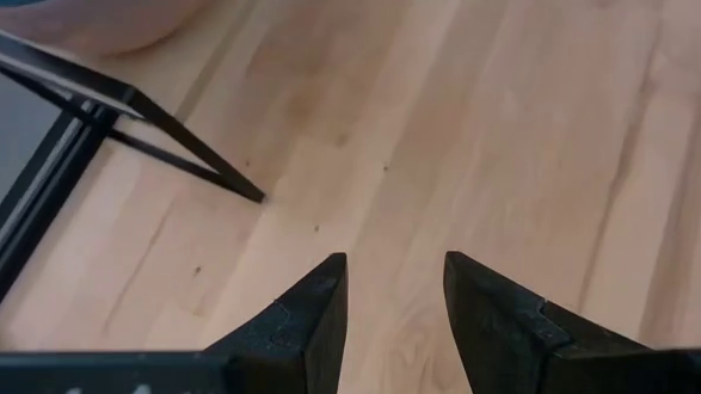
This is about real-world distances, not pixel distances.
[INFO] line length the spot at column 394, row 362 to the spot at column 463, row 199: 0.151 m
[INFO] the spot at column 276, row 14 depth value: 0.441 m
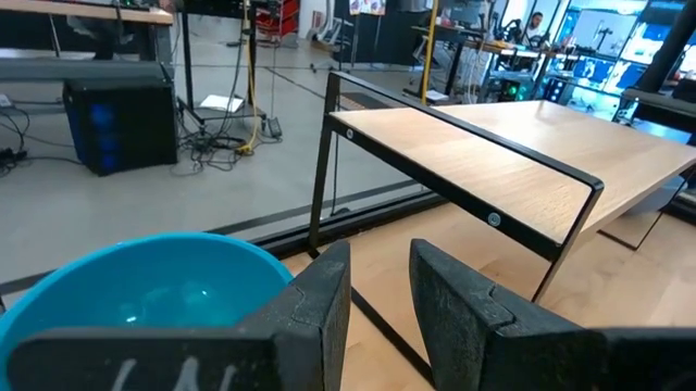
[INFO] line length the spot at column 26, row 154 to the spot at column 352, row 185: 1.902 m
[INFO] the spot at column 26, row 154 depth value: 2.003 m
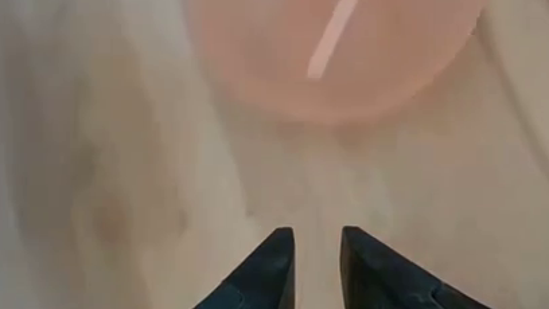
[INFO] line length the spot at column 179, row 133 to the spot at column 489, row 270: 0.235 m
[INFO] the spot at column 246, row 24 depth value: 0.337 m
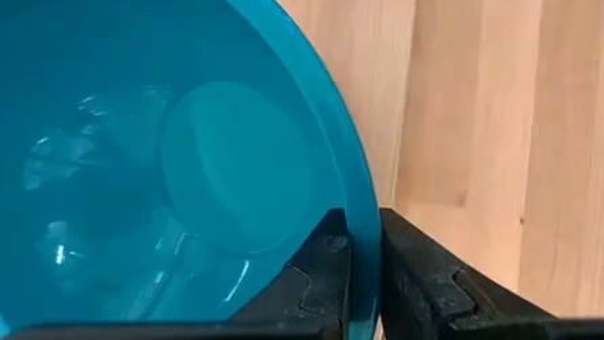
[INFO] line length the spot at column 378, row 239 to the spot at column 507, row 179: 0.307 m
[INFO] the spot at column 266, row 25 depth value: 0.090 m
